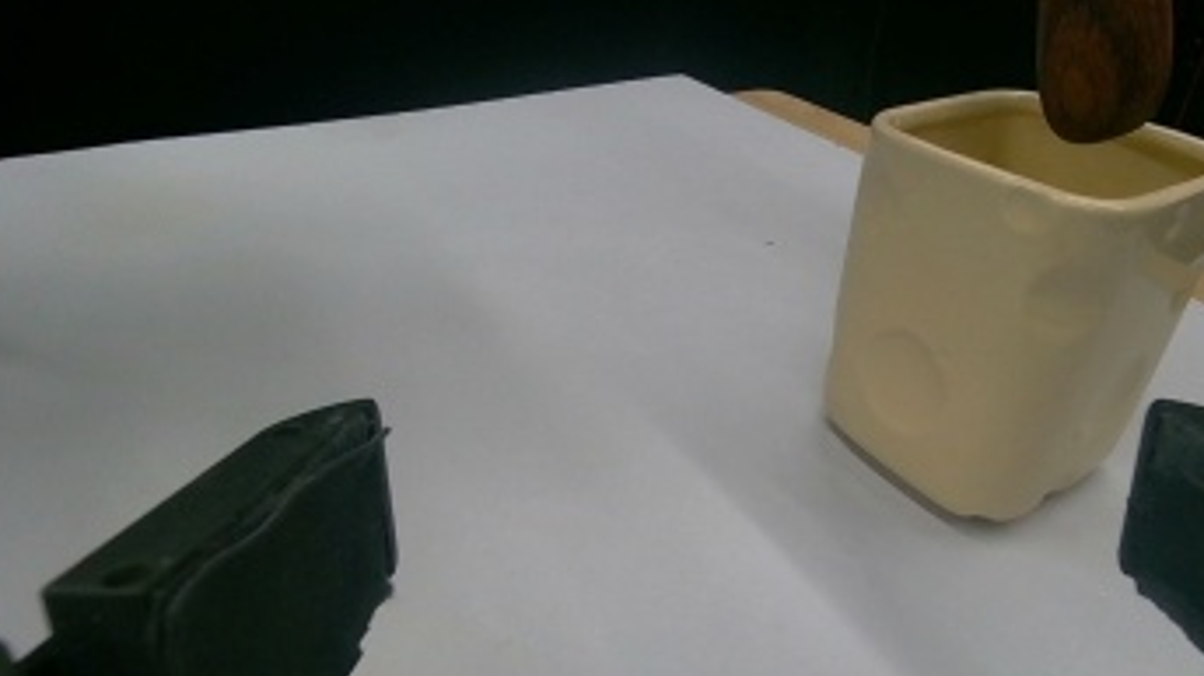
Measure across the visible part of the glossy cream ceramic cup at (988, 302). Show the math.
True span ≈ 9.6 cm
Edges: (845, 265), (1164, 349)
Span in the image = √((1164 - 845)² + (349 - 265)²) = 330 px
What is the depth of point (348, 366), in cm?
29.4
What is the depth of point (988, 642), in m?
0.203
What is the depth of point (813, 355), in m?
0.314
